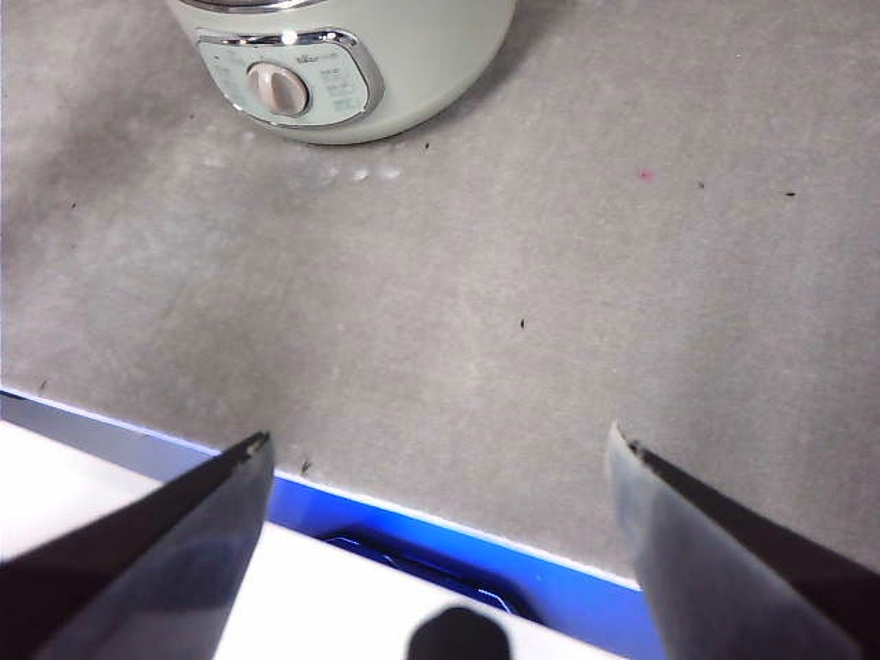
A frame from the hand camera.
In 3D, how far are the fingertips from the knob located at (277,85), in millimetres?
Roughly 339 millimetres.
